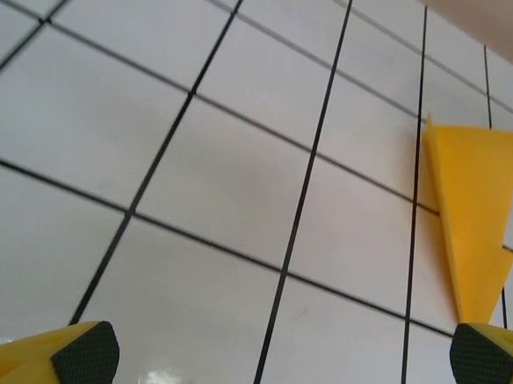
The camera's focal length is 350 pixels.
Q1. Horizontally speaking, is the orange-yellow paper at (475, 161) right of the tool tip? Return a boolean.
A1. true

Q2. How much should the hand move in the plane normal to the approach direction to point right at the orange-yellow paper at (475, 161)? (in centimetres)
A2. 16.7 centimetres right, 2.1 centimetres down.

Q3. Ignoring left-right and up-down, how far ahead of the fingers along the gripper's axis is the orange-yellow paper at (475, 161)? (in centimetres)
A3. About 21.8 centimetres.

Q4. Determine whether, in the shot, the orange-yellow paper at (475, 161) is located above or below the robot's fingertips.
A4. Above.

